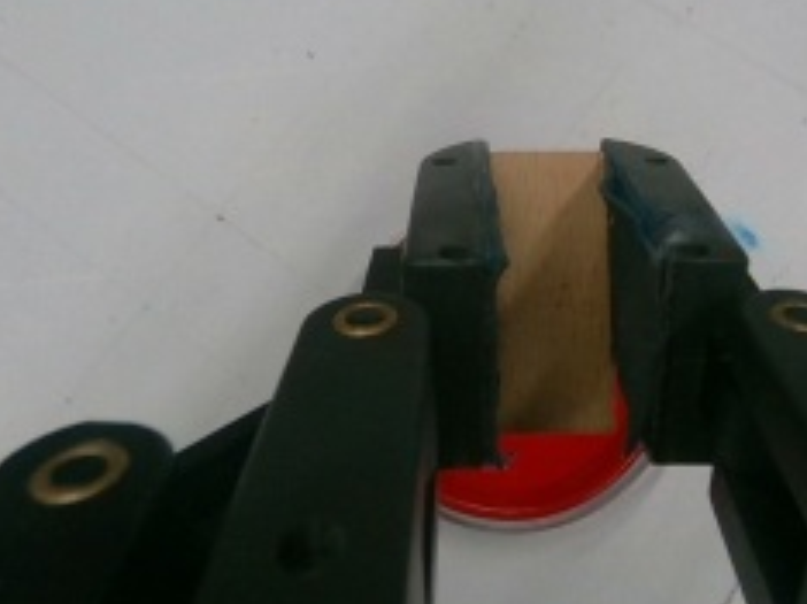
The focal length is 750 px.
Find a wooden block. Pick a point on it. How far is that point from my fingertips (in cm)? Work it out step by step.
Where the fingertips would meet: pixel (536, 223), depth: about 10.8 cm
Wooden block: pixel (556, 367), depth: about 10.3 cm
Forward = object depth - fingertip depth = 10.3 - 10.8 = -0.5 cm
Right of the fingertips: about 0.3 cm
Down from the fingertips: about 2.0 cm
Total distance = sqrt(forward^2 + right^2 + down^2) = sqrt((-0.5)^2 + 0.3^2 + 2.0^2) = 2.1 cm
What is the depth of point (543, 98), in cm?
20.9
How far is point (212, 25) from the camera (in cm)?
22.0
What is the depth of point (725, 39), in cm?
21.1
